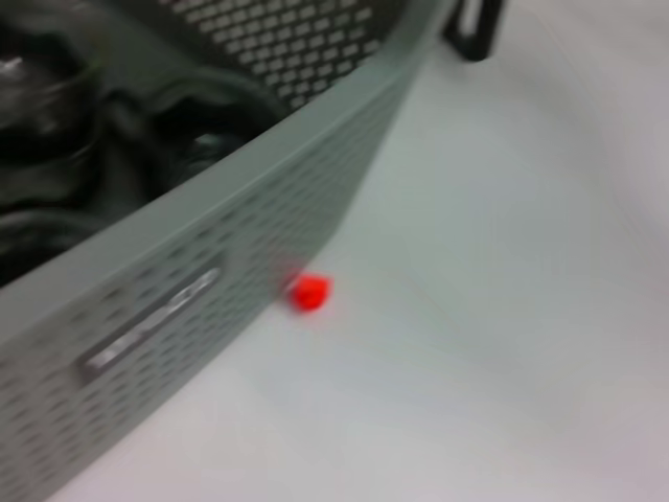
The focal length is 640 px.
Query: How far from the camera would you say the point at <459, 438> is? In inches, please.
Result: 12.0 in
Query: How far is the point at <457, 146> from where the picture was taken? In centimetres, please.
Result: 42.7 cm
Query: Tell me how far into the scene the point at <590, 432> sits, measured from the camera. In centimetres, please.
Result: 32.5 cm
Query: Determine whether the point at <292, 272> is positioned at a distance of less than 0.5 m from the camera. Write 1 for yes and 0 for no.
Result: 1
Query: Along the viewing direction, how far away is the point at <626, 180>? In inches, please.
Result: 17.9 in
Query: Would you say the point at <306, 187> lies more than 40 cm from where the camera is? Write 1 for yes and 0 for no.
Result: 0
